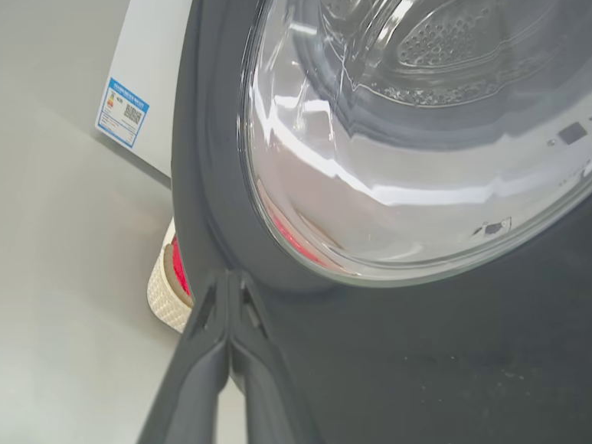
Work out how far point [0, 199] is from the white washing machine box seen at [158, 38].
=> 28.6 centimetres.
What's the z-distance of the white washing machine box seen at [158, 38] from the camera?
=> 41.3 centimetres.
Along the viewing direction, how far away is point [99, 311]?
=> 45.9 centimetres.
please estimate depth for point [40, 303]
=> 41.4 centimetres.
